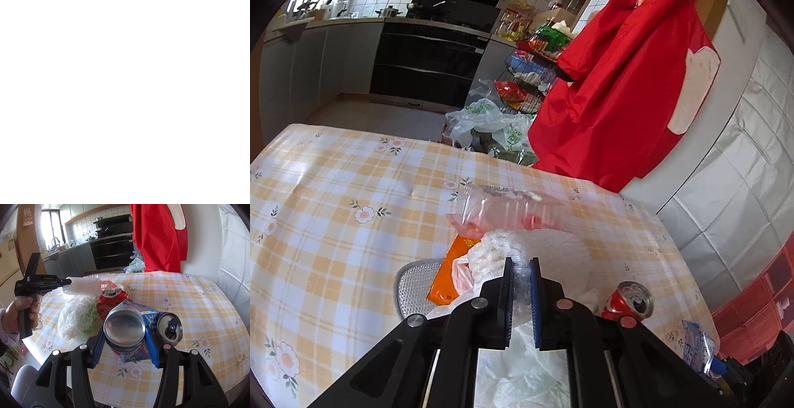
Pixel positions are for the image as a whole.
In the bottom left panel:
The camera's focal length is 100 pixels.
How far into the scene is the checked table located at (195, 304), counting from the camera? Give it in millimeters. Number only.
285
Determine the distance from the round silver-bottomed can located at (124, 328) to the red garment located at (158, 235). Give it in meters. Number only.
0.48
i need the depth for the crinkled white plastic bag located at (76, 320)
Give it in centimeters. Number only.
22
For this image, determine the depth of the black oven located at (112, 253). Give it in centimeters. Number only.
176
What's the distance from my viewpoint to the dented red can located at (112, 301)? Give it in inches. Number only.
9
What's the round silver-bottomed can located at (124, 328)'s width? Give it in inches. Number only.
2
